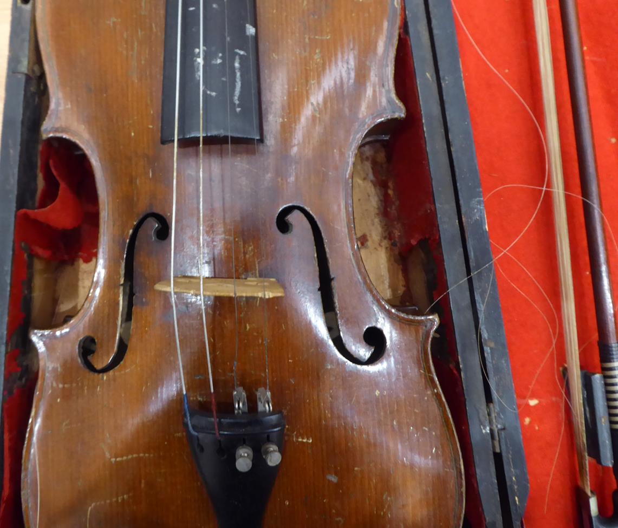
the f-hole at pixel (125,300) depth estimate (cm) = 25.0
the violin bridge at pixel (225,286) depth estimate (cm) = 24.0
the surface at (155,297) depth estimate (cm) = 24.9
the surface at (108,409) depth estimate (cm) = 24.1
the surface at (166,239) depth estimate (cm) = 25.5
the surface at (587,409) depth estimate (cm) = 29.4
